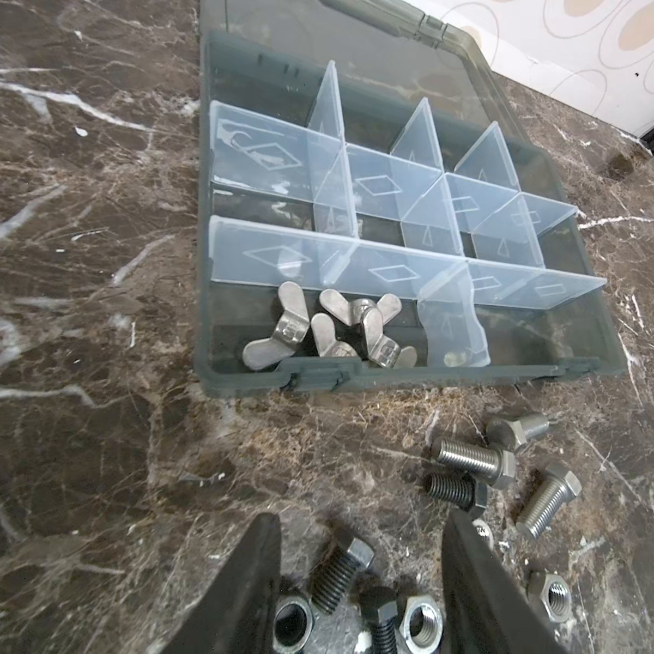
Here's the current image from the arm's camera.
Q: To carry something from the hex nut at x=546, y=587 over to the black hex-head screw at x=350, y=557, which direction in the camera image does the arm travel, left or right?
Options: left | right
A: left
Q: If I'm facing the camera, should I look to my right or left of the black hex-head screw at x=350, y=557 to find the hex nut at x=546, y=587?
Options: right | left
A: left
